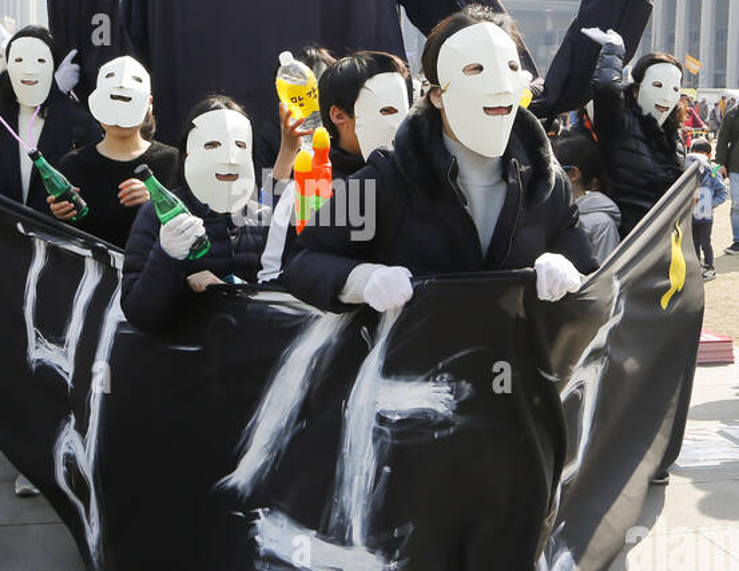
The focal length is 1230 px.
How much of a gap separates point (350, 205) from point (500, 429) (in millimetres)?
681

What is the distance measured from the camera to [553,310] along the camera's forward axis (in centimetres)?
296

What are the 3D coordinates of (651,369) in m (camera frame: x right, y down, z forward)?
(0.99, 0.30, 4.40)

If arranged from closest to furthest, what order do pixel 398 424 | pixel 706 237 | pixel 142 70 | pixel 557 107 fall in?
pixel 398 424 < pixel 142 70 < pixel 557 107 < pixel 706 237

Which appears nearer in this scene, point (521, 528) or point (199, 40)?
point (521, 528)

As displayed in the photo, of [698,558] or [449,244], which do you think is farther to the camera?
[698,558]

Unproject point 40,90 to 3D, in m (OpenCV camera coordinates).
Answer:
(-1.41, -0.83, 5.16)

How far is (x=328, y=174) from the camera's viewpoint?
10.3 feet

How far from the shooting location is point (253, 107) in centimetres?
470

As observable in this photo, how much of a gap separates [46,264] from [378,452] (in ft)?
6.70

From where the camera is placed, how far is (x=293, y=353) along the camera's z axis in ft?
10.4

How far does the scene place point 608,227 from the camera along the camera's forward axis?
502 cm

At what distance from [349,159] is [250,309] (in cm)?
57

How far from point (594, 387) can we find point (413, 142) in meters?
1.15

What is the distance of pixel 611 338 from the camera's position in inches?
156

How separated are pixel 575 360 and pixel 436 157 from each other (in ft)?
2.06

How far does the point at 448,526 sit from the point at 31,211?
2369 mm

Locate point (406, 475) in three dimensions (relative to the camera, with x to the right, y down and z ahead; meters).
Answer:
(0.09, 0.45, 2.95)

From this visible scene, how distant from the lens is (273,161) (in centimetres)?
457

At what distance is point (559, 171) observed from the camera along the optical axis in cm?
337

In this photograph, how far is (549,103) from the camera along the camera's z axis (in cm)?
525

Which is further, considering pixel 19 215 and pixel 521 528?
pixel 19 215

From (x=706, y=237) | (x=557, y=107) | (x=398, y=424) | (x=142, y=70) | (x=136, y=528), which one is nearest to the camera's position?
(x=398, y=424)
